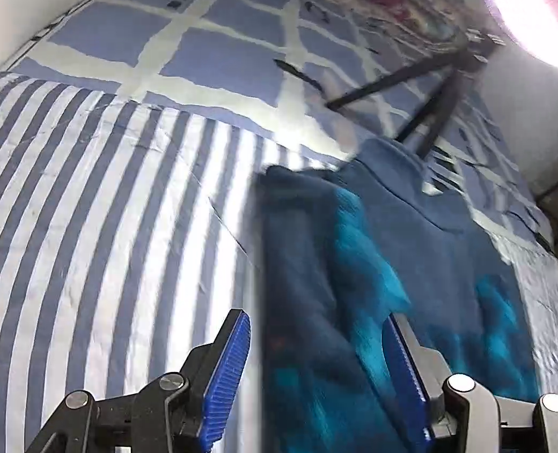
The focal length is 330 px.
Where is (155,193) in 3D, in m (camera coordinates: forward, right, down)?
(0.197, -0.077, -0.021)

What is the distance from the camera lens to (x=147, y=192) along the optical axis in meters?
0.195

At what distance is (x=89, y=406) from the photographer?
0.064 metres

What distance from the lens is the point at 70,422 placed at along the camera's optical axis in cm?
5.7

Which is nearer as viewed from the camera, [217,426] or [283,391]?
[217,426]

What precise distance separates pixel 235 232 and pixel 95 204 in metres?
0.091

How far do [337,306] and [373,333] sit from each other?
25 millimetres

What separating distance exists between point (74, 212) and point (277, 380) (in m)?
0.150

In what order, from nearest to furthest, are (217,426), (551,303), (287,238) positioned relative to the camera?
(217,426), (287,238), (551,303)

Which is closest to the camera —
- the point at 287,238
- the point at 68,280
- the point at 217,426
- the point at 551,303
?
the point at 217,426

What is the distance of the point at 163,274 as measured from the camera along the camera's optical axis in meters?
0.176

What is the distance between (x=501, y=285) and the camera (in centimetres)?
28.6

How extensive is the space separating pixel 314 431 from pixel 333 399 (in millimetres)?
20

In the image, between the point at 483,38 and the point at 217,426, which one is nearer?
the point at 217,426

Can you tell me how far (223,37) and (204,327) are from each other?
353mm

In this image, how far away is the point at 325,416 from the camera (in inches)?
5.72

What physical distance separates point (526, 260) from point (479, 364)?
31.5cm

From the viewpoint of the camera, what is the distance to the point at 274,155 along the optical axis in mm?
273

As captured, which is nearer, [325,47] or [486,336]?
[486,336]

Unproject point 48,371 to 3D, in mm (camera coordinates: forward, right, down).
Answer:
(122, -115, 68)

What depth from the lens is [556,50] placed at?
199 millimetres

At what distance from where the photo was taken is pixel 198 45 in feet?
1.103

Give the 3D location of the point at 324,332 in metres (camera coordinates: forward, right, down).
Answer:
(0.165, 0.023, 0.055)
